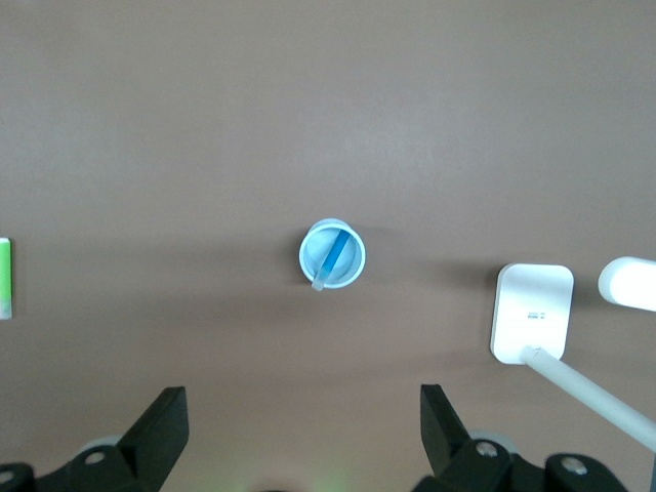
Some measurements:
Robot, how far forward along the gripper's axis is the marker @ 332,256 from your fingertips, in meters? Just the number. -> 0.420
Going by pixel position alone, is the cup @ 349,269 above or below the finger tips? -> above
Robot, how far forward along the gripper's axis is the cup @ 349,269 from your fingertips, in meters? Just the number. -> 0.430
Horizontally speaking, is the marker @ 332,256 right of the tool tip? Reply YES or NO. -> YES
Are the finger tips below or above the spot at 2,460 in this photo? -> above
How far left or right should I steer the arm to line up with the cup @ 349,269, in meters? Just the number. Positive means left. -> -0.043
